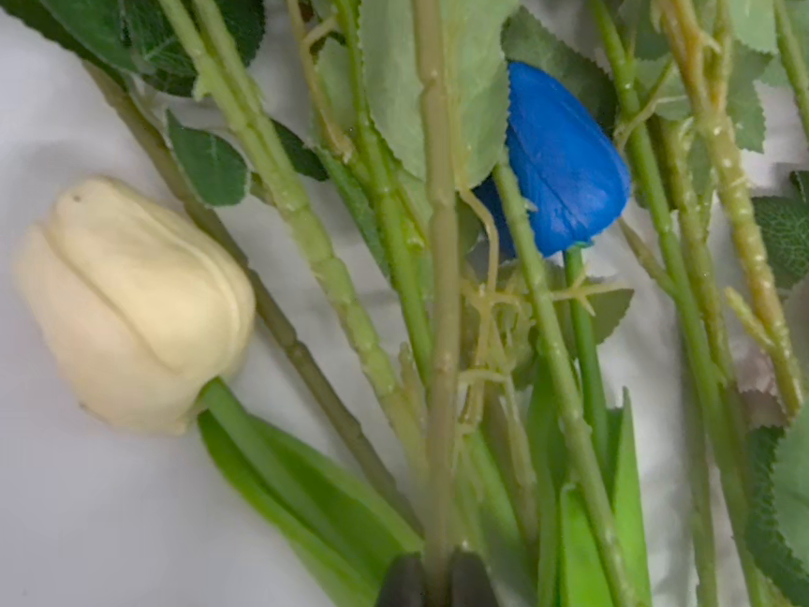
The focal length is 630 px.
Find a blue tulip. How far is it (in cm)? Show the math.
Location: (569, 167)
Edges: (511, 165), (606, 134)
Apparent size = √((606 - 511)² + (165 - 134)²) = 100 px
Actual size ≈ 2.1 cm
Depth = focal length · actual size / apparent size = 630 · 2.1 / 100 = 13.2 cm
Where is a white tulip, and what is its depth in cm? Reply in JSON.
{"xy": [139, 300], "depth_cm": 9.8}
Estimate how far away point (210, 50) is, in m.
0.121
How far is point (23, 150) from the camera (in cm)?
13.1
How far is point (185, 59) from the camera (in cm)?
12.3
